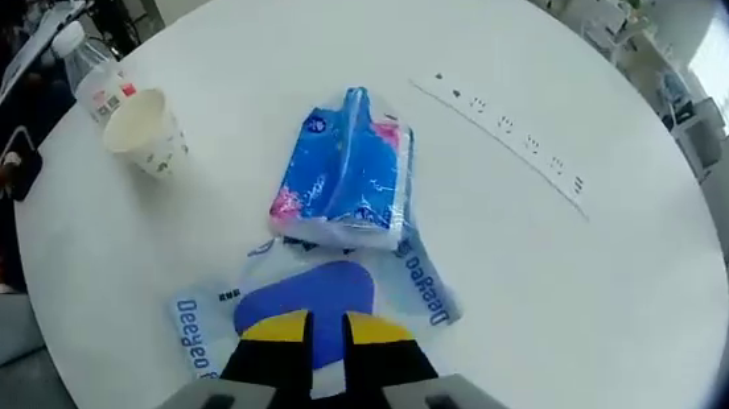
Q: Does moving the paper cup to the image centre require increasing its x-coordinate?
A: yes
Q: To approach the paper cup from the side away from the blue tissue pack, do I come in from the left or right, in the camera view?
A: left
